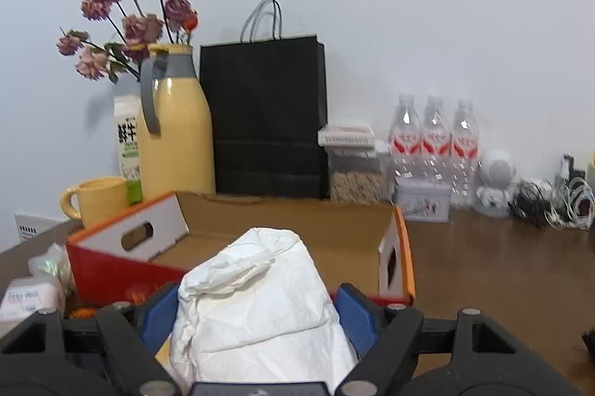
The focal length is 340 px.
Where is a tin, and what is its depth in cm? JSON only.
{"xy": [423, 201], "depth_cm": 56.5}
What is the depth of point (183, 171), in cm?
57.7
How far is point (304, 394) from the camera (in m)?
0.055
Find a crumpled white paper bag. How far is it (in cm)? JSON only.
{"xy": [259, 309], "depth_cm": 12.3}
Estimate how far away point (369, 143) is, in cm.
55.4
